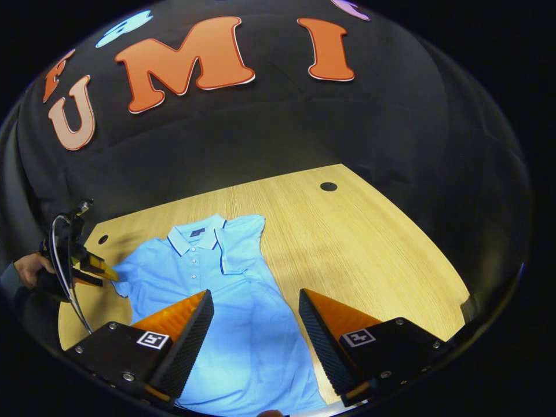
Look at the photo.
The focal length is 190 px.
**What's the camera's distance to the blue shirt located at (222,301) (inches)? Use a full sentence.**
The blue shirt located at (222,301) sits 11.0 inches from the camera.

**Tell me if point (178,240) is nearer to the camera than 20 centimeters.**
Nope

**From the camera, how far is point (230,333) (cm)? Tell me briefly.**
The distance from the camera to point (230,333) is 22.5 centimeters.

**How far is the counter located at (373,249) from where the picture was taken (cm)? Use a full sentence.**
Along the camera's viewing axis, the counter located at (373,249) is 34.7 centimeters out.

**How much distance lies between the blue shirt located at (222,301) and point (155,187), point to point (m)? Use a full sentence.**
The vector from the blue shirt located at (222,301) to point (155,187) has a length of 0.489 meters.

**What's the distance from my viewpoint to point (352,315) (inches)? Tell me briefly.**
From the lens, point (352,315) is about 3.6 inches away.

